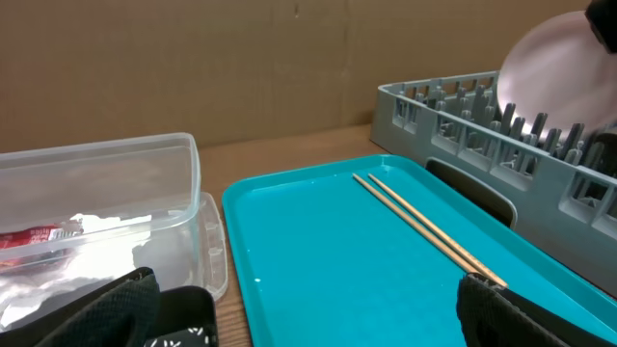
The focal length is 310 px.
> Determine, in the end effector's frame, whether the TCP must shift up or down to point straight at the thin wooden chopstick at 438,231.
down
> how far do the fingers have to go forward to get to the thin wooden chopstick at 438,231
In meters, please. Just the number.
0.229
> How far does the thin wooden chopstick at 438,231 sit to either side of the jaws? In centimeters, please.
right by 15.1
